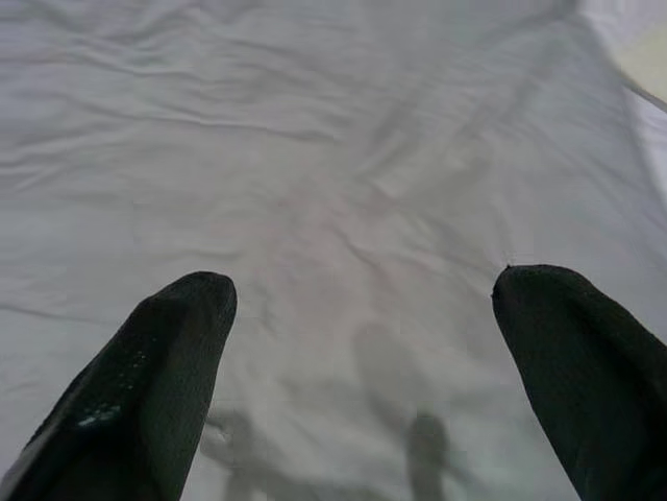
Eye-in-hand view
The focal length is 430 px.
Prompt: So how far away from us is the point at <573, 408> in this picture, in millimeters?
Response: Depth: 73 millimeters.

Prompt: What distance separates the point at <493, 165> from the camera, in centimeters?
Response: Looks like 28 centimeters.

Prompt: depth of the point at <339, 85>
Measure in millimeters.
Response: It's roughly 366 millimeters from the lens.

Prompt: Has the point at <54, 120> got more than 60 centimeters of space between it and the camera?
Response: no

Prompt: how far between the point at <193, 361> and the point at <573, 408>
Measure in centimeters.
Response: Just about 7 centimeters.

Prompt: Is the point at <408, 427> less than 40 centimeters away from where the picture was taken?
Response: yes

